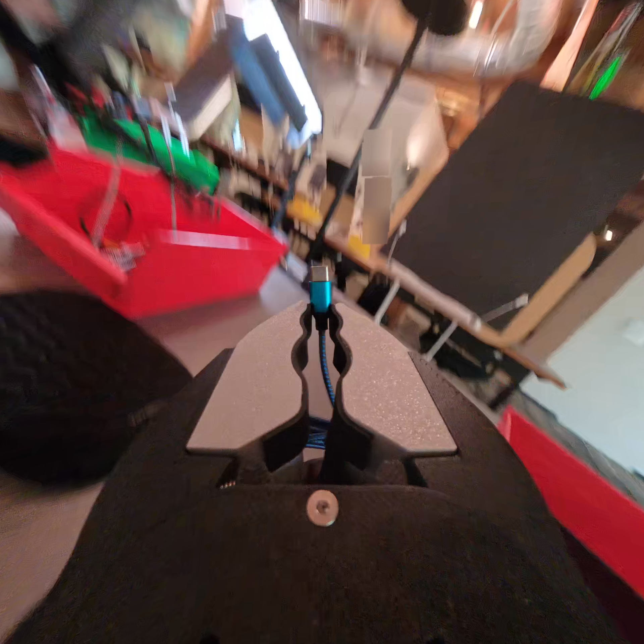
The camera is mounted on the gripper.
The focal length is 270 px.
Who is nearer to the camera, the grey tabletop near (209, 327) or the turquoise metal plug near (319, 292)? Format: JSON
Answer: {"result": "turquoise metal plug"}
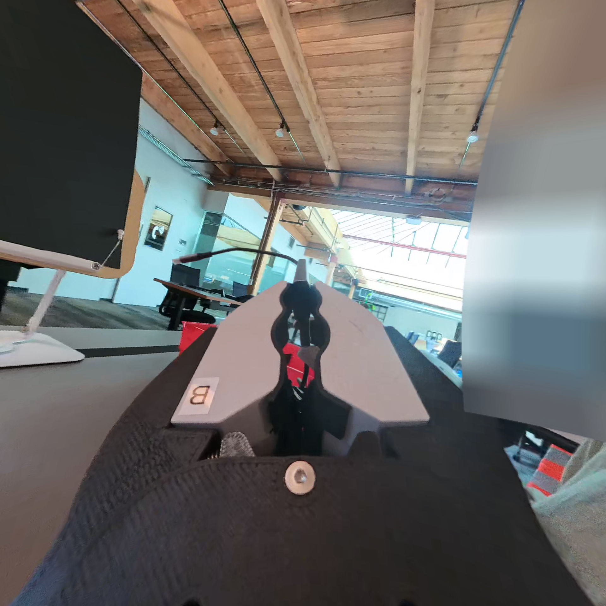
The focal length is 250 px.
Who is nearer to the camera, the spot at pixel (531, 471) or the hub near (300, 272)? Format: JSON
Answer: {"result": "hub near (300, 272)"}
